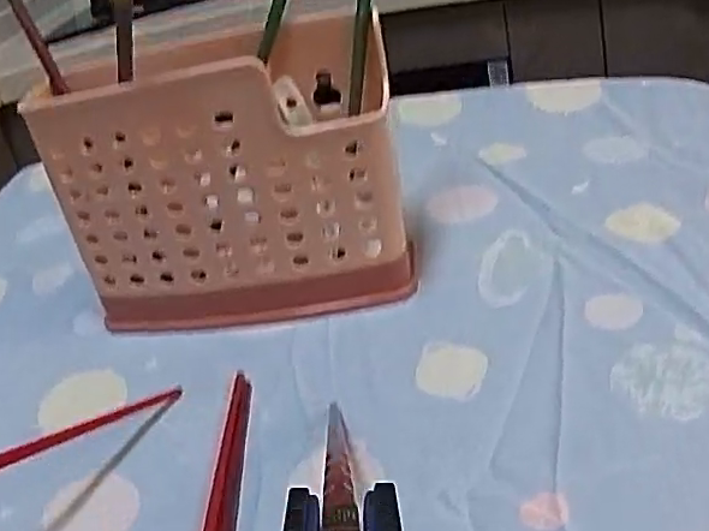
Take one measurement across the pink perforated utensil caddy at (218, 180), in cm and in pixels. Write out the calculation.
Physical size: about 15.8 cm
Opposite edges: (196, 38), (241, 323)
Apparent size = sqrt((241 - 196)^2 + (323 - 38)^2) = 289 px
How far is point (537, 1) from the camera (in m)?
0.805
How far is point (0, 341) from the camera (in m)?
0.441
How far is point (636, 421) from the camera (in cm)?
29.5
